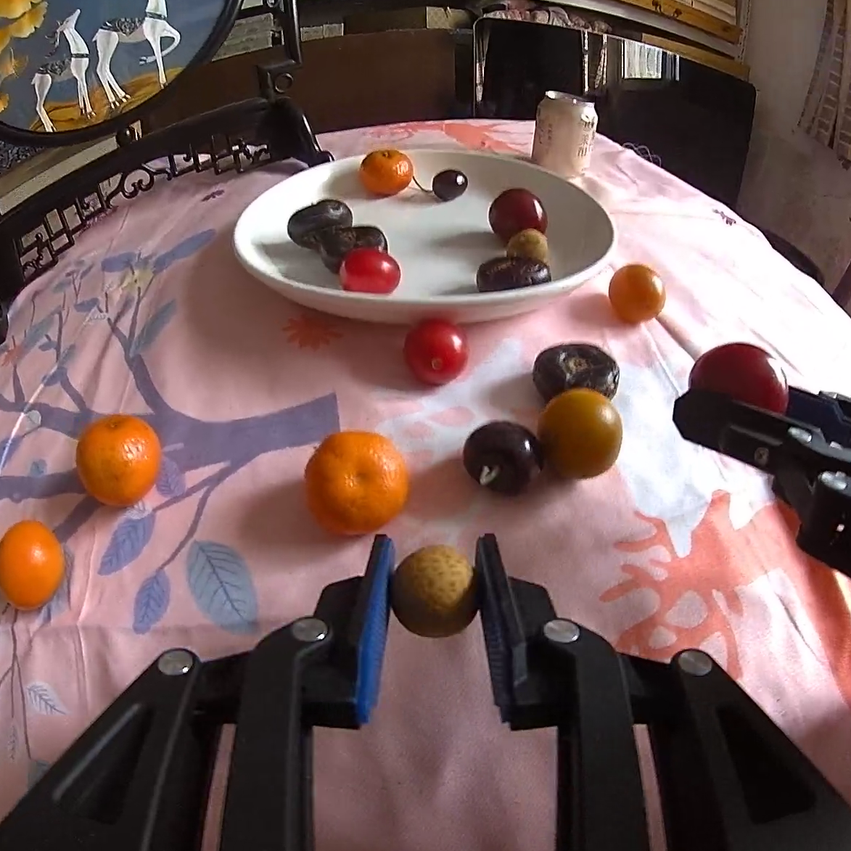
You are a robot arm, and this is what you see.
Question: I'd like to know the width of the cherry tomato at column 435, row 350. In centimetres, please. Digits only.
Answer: 2.9

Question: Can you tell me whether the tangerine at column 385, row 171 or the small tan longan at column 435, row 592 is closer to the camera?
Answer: small tan longan

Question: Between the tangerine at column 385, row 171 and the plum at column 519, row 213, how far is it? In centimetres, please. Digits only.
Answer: 13.1

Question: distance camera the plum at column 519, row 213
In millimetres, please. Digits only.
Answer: 261

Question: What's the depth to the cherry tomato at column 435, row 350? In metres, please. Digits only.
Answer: 0.198

